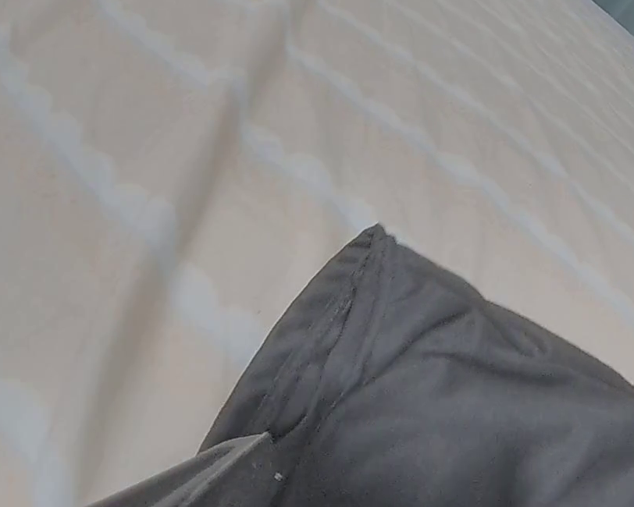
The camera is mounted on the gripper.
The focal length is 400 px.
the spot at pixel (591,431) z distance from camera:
143 mm
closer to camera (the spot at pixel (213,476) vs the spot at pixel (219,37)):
The spot at pixel (213,476)
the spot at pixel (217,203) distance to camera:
175 mm
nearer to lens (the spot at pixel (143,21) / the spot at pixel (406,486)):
The spot at pixel (406,486)
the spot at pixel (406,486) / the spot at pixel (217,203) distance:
130 mm
